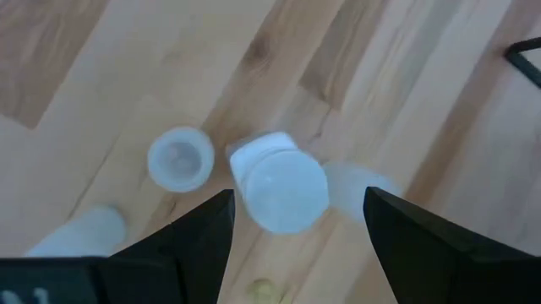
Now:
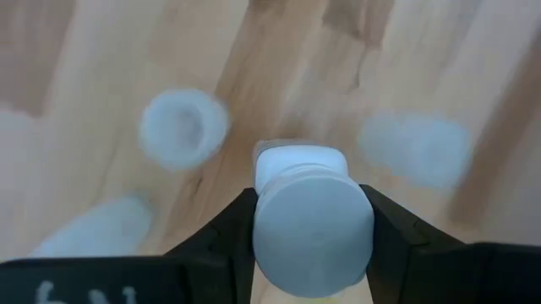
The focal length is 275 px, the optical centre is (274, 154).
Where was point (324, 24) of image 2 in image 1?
[298, 86]
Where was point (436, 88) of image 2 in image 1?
[378, 147]
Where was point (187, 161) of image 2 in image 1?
[180, 188]
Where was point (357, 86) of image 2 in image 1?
[319, 138]
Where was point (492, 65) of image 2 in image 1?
[419, 135]
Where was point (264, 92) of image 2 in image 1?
[243, 133]
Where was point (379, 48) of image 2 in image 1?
[338, 110]
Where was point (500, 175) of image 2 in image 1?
hidden
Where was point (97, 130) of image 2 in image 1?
[87, 147]
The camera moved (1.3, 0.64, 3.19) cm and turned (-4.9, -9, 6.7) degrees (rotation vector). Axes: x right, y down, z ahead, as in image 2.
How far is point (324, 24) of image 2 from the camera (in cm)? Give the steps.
Match in image 1: (298, 86)
Lens distortion: small
Corrected for the turn = (298, 86) rotated by (4.9, 9, -6.7) degrees = (334, 53)
Shift in y = 53 − 24 = 29 px
Pixels from centre = 53 − 154 = -101 px
Depth = (focal length × move down − pixels from centre × move ahead) ÷ shift = (275 × 0.64 − (-101) × 3.19) ÷ 29 = (176 − (-322.19)) ÷ 29 = 498.19 ÷ 29 = 17.2 cm
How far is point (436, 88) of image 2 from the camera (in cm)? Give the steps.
Match in image 1: (378, 147)
Lens distortion: small
Corrected for the turn = (378, 147) rotated by (4.9, 9, -6.7) degrees = (429, 106)
Shift in y = 106 − 88 = 18 px
Pixels from centre = 106 − 154 = -48 px
Depth = (focal length × move down − pixels from centre × move ahead) ÷ shift = (275 × 0.64 − (-48) × 3.19) ÷ 18 = (176 − (-153.12)) ÷ 18 = 329.12 ÷ 18 = 18.3 cm
